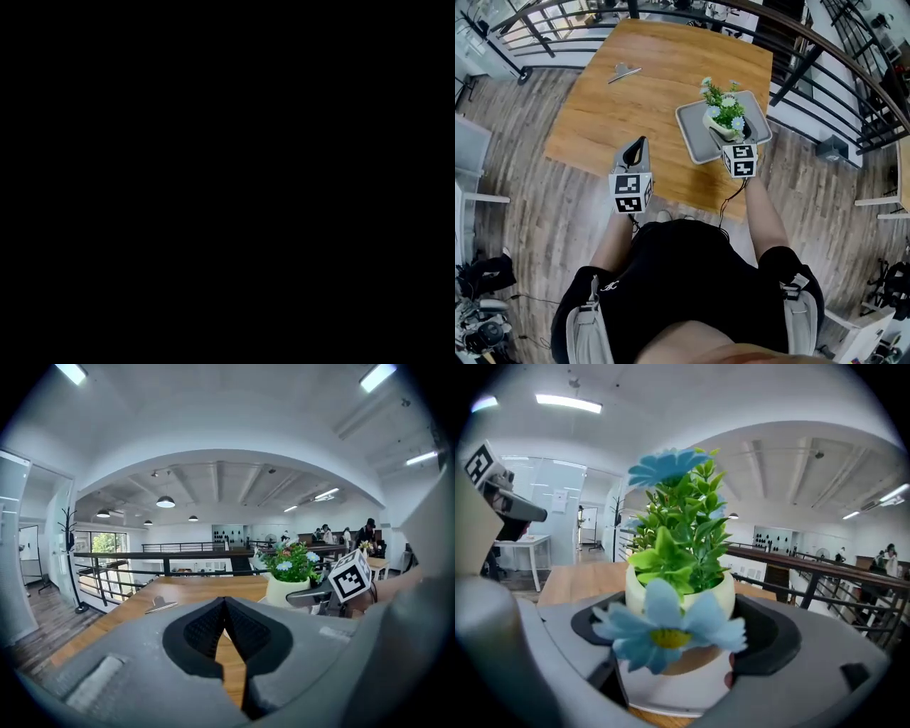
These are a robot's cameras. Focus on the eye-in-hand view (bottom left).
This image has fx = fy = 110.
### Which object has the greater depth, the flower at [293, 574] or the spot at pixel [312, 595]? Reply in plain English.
It would be the flower at [293, 574].

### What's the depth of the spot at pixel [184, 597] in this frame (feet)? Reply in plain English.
2.1 feet, roughly.

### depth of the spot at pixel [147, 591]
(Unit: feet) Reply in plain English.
Approximately 2.1 feet.

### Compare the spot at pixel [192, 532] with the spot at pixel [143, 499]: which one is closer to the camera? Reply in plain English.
I'd say the spot at pixel [143, 499].

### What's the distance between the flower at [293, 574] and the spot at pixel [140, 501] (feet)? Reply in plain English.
Around 23.5 feet, point to point.

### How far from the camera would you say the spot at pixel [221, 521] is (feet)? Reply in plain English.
It's roughly 23.3 feet from the lens.

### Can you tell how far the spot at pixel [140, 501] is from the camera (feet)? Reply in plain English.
15.7 feet, roughly.

